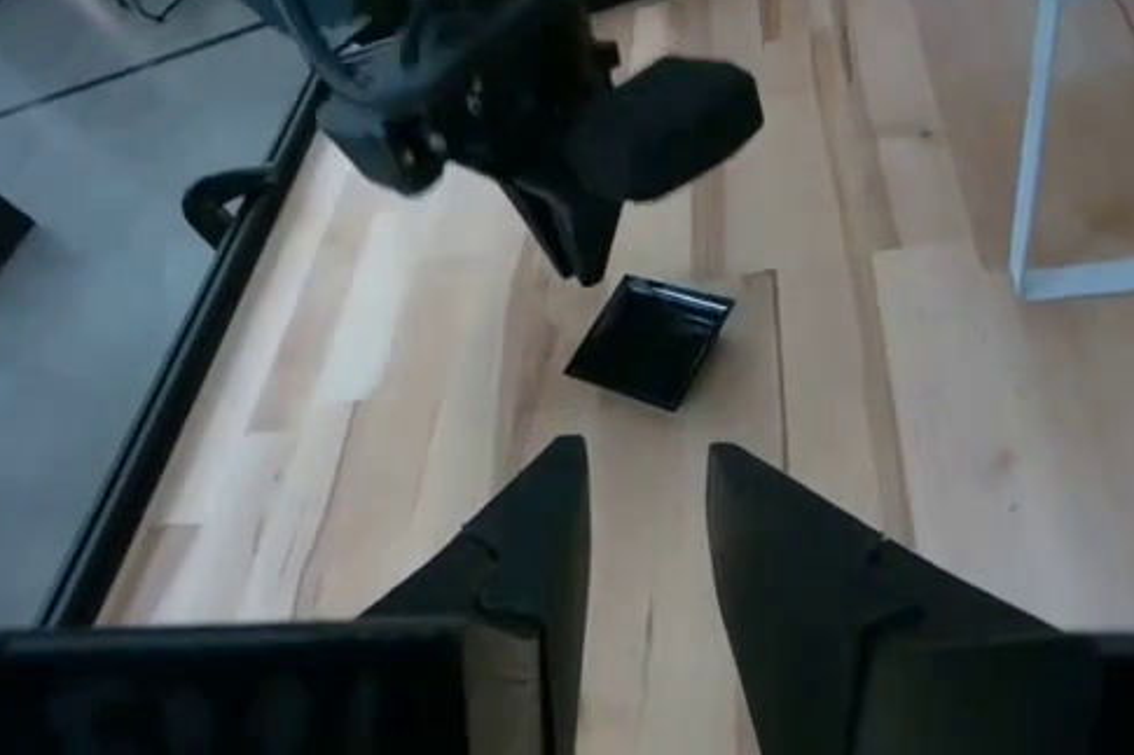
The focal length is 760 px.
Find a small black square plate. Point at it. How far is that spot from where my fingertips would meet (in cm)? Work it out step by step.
Where the fingertips would meet: at (653, 473), depth ~ 11.0 cm
Small black square plate: at (653, 335), depth ~ 36.2 cm
Ahead = object depth - fingertip depth = 36.2 - 11.0 = 25.2 cm
Right of the fingertips ~ 2.3 cm
Down from the fingertips ~ -2.2 cm
Straight-line distance = sqrt(ahead**2 + right**2 + down**2) = sqrt(25.2**2 + 2.3**2 + (-2.2)**2) = 25.4 cm
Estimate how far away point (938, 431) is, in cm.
29.5
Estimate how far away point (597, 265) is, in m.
0.351
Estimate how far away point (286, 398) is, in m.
0.443
